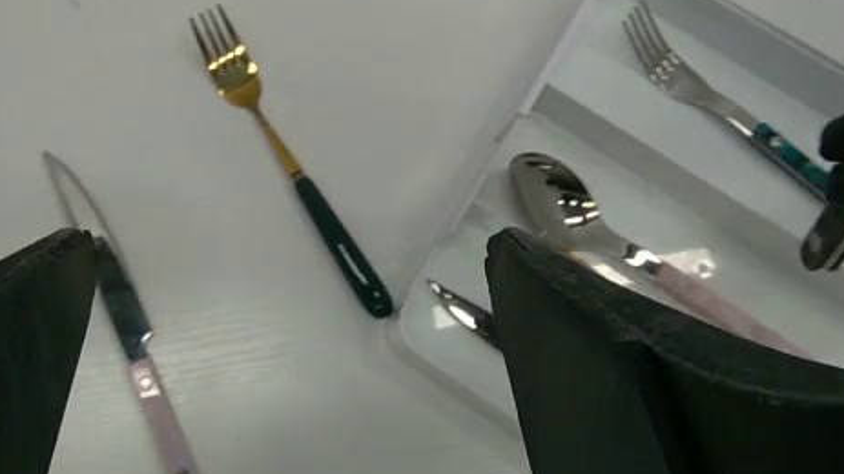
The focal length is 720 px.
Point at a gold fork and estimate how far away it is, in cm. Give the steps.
Pixel: (234, 72)
Opposite edges: (200, 15), (374, 315)
Apparent size = √((374 − 200)² + (315 − 15)²) = 347 px
Actual size ≈ 19.5 cm
Distance = focal length × actual size ÷ apparent size = 720 × 19.5 ÷ 347 = 40.5 cm
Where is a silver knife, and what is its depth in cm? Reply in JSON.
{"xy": [117, 287], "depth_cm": 35.8}
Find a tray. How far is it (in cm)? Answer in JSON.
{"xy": [675, 181], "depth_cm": 39.4}
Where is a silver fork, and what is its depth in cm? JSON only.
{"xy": [664, 66], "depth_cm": 41.5}
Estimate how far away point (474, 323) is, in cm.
36.3
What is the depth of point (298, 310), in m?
0.364
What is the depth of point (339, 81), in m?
0.407
